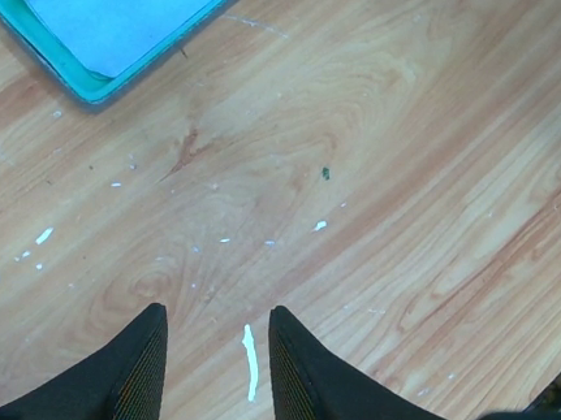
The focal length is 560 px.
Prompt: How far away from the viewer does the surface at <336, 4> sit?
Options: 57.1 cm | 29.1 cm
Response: 29.1 cm

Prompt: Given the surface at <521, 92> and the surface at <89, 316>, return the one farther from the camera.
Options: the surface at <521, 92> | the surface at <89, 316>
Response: the surface at <521, 92>

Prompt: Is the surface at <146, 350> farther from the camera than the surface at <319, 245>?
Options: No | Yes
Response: No

